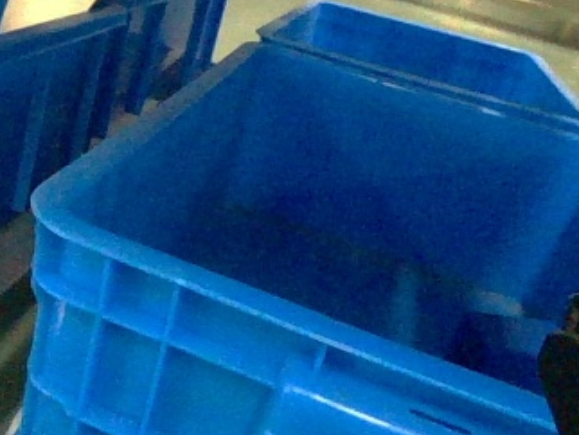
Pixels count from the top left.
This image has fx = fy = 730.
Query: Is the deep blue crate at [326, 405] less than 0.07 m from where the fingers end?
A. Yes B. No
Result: B.
